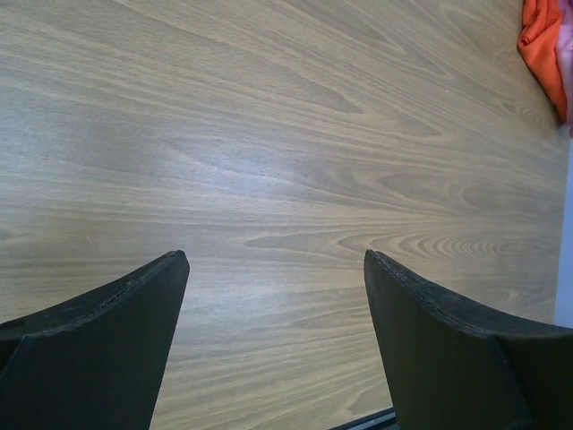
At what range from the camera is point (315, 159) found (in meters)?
0.312

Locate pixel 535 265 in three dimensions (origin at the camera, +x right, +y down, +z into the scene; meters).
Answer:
(0.426, 0.079, 0.598)

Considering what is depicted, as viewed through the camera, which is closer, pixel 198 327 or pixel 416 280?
pixel 416 280

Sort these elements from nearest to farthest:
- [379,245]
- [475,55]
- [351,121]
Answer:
[351,121]
[379,245]
[475,55]

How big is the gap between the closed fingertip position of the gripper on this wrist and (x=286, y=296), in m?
0.161

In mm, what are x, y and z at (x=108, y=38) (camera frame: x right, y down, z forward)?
(-112, -113, 214)

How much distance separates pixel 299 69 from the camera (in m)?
0.297

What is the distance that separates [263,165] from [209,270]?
93 mm

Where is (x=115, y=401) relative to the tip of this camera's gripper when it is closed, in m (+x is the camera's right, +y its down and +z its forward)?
(-0.040, 0.031, -0.059)

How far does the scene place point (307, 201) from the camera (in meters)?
0.309

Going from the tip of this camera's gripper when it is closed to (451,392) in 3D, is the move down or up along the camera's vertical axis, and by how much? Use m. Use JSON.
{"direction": "down", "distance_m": 0.021}

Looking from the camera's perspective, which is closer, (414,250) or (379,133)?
(379,133)

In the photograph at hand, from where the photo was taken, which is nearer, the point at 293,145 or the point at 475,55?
the point at 293,145

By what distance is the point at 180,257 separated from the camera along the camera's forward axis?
0.147m

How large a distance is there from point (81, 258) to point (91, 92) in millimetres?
101

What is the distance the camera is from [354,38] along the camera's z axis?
330mm

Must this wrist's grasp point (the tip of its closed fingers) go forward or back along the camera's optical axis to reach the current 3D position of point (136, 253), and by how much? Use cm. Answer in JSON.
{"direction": "forward", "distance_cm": 8.2}

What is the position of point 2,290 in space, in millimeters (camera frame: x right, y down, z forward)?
(-159, 39, 192)

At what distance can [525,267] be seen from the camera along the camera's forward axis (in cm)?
57.4

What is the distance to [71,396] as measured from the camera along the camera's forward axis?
0.239ft

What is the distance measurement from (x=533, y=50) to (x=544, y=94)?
0.347ft

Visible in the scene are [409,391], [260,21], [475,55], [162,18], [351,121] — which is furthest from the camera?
[475,55]

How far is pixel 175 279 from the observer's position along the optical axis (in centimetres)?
13.8

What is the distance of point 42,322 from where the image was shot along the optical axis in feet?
0.249

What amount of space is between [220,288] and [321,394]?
0.509ft

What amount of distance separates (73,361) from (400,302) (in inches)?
3.40

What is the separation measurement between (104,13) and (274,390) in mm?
303
